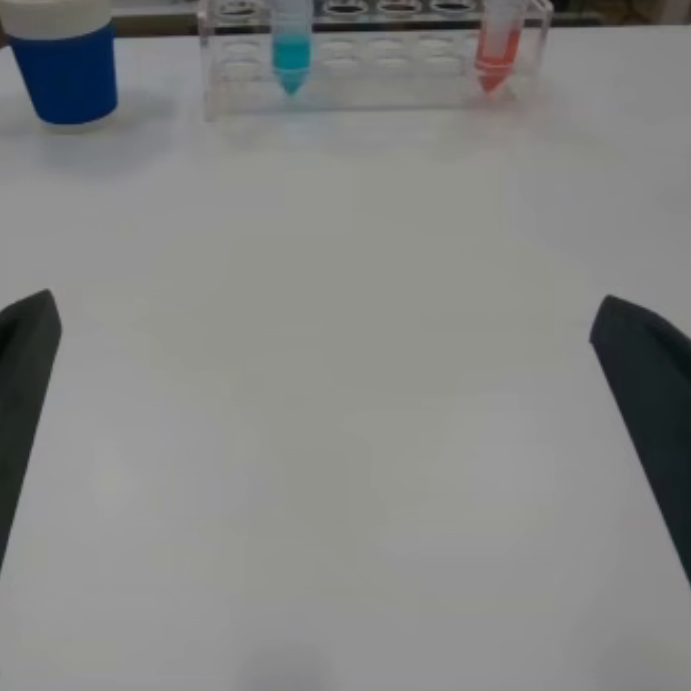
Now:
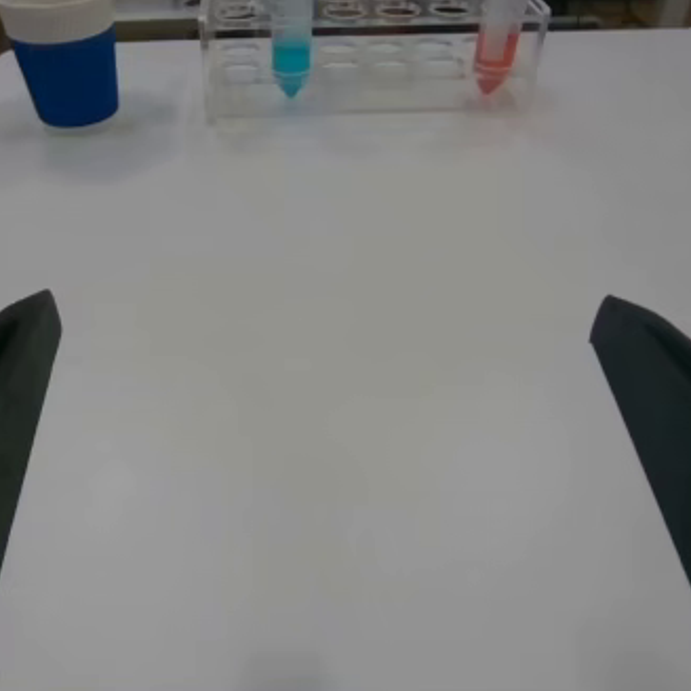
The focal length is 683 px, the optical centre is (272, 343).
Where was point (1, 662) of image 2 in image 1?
[0, 662]
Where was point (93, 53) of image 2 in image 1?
[91, 49]
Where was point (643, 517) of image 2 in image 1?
[645, 518]
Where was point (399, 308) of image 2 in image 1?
[400, 307]
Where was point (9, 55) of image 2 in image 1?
[6, 51]
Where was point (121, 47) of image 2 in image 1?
[119, 43]
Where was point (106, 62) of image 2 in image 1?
[104, 58]
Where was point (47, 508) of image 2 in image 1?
[45, 509]
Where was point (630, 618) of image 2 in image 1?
[633, 620]
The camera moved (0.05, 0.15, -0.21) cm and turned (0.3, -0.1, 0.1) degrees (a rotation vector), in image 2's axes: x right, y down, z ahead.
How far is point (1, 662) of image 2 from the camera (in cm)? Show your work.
Same point in image 1: (0, 662)
Lens distortion: small
Without the rotation = (0, 662) rotated by (-0.3, 0.1, -0.1) degrees = (1, 667)
Disparity in y = 667 - 662 = 5 px, too small to triangulate
Depth ≈ 22.2 cm
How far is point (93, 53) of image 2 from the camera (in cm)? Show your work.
Same point in image 1: (91, 49)
Lens distortion: small
Without the rotation = (91, 49) rotated by (-0.3, 0.1, -0.1) degrees = (92, 54)
Disparity in x = 92 - 93 = -1 px, too small to triangulate
Depth ≈ 45.0 cm
